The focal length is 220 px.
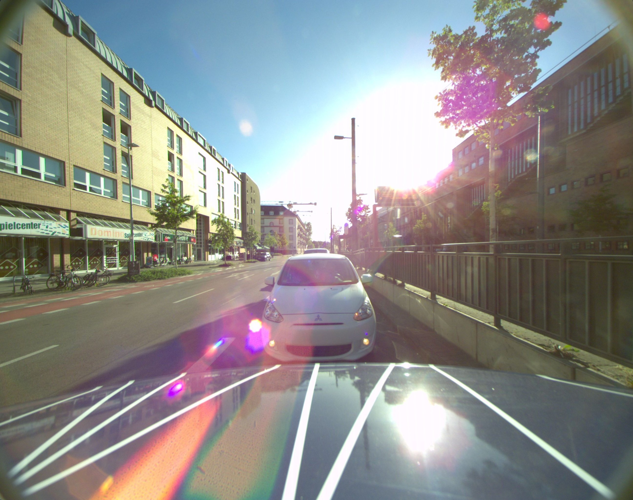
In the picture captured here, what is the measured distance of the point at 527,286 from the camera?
212cm

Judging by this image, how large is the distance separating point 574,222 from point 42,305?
117ft

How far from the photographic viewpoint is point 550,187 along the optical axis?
25834 mm

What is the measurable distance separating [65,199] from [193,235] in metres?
15.2

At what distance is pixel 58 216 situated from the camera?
15094mm

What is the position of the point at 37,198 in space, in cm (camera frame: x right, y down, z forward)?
(-1736, -332, 1375)

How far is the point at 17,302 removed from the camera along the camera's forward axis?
8840mm

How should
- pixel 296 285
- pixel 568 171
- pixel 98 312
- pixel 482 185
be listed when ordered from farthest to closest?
1. pixel 482 185
2. pixel 568 171
3. pixel 98 312
4. pixel 296 285

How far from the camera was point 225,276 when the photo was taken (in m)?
16.7

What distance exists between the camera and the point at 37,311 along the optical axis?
7265 millimetres

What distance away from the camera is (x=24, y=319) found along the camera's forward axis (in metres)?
6.37

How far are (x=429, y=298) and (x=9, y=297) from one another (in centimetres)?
1642

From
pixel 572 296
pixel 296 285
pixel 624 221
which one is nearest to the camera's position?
pixel 572 296

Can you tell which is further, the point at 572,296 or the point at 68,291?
the point at 68,291

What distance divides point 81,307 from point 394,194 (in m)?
11.9

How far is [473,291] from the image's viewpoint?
113 inches

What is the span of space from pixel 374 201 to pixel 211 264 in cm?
2686

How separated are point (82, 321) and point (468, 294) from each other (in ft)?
29.1

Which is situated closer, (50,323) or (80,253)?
(50,323)

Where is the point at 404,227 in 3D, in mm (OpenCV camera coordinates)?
(27238, -7842, 70081)

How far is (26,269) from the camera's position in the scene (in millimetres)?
13860

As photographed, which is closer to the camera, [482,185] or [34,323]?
[34,323]

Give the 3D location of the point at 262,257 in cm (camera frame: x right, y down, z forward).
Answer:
(-982, 99, 3976)
